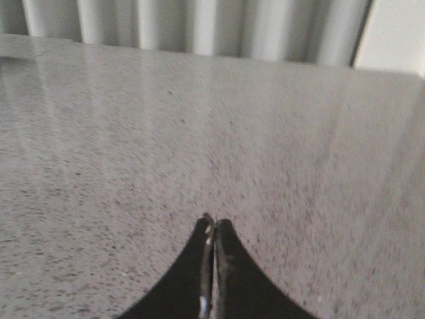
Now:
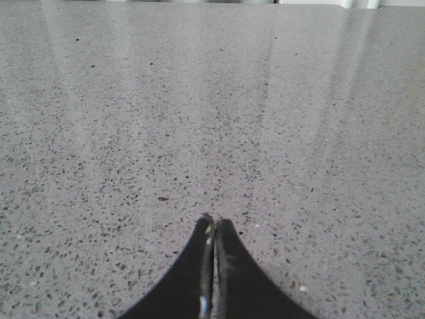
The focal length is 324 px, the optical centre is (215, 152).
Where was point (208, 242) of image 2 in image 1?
on the gripper
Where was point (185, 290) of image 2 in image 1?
on the gripper
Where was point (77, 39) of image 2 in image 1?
[170, 92]
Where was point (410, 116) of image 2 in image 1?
out of view
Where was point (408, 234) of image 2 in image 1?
out of view
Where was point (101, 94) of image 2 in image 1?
[188, 146]
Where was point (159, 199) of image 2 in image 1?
hidden
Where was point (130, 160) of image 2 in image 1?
hidden
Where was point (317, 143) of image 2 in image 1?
[377, 221]
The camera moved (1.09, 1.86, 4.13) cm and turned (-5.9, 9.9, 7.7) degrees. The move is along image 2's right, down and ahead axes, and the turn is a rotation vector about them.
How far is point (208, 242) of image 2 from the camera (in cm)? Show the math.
Match in image 1: it moves with the camera, so can't triangulate
Depth by eye ≈ 9.3 cm
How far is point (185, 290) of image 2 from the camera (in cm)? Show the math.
Match in image 1: it moves with the camera, so can't triangulate
Depth by eye ≈ 7.1 cm
